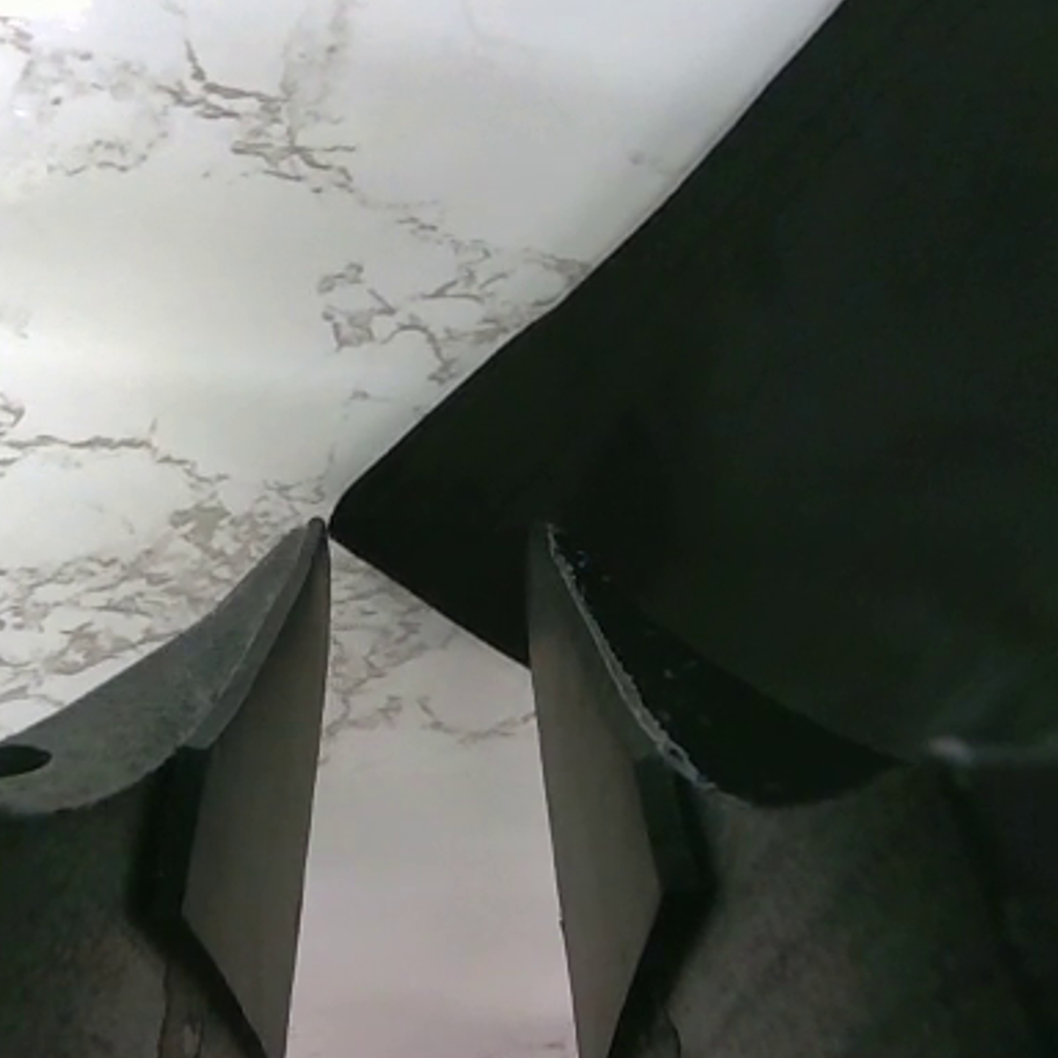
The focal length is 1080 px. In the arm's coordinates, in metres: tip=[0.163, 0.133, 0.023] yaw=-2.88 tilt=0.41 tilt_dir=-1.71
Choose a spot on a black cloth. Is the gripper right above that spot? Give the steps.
Black cloth: pixel (924, 420)
Spot straight below the gripper: (408, 508)
Gap right in the picture ≈ 0.080 m
Gap up in the picture ≈ 0.010 m
Picture right, in the arm's axes = (cos(yaw), sin(yaw)) = (cos(-2.88), sin(-2.88)) = (-0.966, -0.259)
Picture up, in the arm's axes = (-sin(yaw), cos(yaw)) = (0.259, -0.966)
Move = gap right × picture right + gap up × picture up = 0.080 × (-0.966, -0.259) + 0.010 × (0.259, -0.966) = (-0.075, -0.030) m
Target = tip + move = (0.163, 0.133) + (-0.075, -0.030) = (0.088, 0.103) m
Length of the move = √((-0.075)² + (-0.030)²) = 0.081 m
Lined up (within 0.02 m)? 0.081 ≥ 0.02, so no
